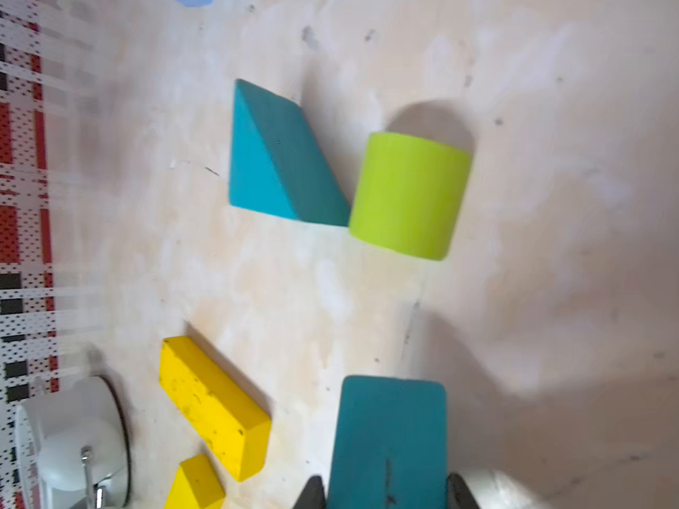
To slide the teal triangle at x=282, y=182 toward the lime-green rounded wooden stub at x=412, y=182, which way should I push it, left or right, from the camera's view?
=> right
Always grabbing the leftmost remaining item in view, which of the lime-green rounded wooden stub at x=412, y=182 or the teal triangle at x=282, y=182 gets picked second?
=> the lime-green rounded wooden stub
